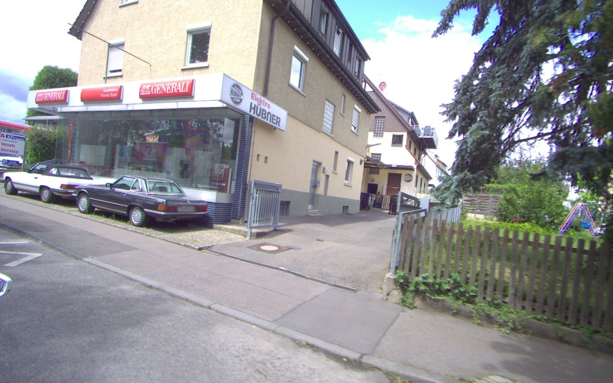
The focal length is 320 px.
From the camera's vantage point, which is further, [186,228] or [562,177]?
[186,228]

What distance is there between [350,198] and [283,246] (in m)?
11.9

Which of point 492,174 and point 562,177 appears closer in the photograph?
point 562,177

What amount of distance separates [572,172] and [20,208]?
1266cm

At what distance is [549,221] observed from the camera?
18652 mm

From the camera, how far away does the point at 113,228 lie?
8013mm

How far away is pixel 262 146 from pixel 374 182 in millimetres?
21785

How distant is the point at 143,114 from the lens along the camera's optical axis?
11.7 m

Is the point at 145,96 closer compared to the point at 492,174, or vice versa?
the point at 492,174

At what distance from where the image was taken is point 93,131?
1503 centimetres

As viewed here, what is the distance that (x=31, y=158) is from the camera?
20.7 m

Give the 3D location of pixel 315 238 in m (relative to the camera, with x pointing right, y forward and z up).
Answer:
(0.24, 9.23, -1.10)

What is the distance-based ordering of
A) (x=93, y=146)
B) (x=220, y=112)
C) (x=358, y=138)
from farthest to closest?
(x=358, y=138) → (x=93, y=146) → (x=220, y=112)

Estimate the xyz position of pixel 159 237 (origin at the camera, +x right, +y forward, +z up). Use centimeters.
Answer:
(-349, 743, -85)

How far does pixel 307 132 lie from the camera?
44.5ft

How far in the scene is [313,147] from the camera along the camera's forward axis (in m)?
14.2

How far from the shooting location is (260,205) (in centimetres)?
865

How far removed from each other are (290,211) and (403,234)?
812cm

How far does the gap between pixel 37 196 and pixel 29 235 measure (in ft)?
26.7

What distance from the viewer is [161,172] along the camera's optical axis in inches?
435

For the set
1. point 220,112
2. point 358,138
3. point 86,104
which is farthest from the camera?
point 358,138

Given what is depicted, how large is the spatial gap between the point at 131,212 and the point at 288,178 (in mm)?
5790

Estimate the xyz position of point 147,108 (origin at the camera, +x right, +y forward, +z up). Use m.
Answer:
(-5.66, 11.08, 3.08)
